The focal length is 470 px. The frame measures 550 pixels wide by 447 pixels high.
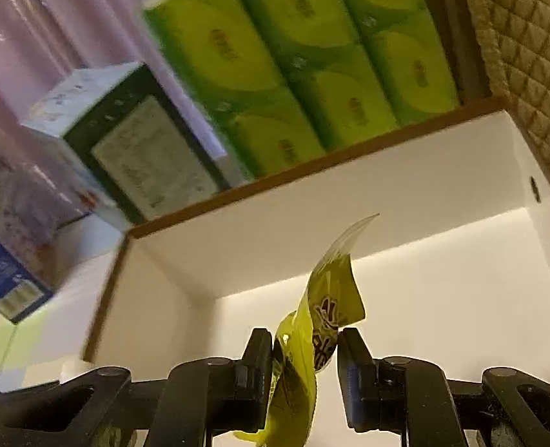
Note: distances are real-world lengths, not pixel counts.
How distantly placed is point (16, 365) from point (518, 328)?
59.9 centimetres

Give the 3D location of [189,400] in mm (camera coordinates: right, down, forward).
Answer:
(-15, 31, 80)

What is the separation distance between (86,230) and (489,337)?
615mm

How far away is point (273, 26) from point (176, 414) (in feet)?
1.27

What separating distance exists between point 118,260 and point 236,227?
10.7cm

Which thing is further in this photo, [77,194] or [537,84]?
[77,194]

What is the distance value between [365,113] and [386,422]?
41.5 centimetres

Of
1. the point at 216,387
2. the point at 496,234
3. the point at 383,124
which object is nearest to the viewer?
the point at 216,387

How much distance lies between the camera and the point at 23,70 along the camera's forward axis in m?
1.42

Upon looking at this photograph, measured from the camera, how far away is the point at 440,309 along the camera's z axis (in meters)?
0.35

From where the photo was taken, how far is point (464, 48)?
0.51 metres

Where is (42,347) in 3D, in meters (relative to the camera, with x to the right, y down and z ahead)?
(-0.308, 0.162, 0.570)

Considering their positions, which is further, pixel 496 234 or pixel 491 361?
pixel 496 234

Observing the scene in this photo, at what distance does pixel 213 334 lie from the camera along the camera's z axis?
1.462 ft

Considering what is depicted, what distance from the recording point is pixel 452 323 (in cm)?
33.7

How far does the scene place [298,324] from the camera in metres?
0.12

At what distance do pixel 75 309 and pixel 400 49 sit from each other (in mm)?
501

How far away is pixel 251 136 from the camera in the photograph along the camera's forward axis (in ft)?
1.49

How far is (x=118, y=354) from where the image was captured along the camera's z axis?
361mm

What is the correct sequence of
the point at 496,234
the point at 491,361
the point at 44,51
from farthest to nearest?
the point at 44,51 > the point at 496,234 > the point at 491,361

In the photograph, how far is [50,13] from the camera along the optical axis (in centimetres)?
126.2

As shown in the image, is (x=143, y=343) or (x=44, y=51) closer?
(x=143, y=343)

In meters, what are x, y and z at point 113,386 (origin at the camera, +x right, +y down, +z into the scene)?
(-0.032, 0.032, 0.088)
